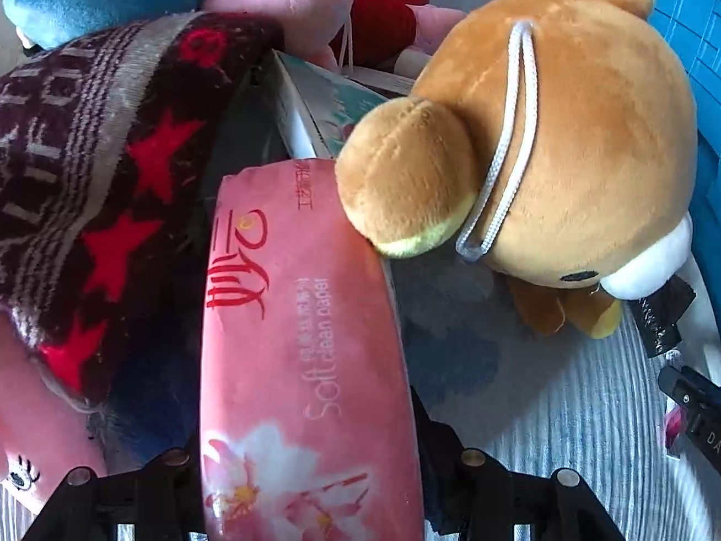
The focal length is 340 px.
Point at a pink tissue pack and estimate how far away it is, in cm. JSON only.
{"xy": [306, 331], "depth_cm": 8.0}
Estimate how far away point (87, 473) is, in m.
0.063
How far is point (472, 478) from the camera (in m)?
0.066
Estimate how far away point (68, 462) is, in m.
0.103
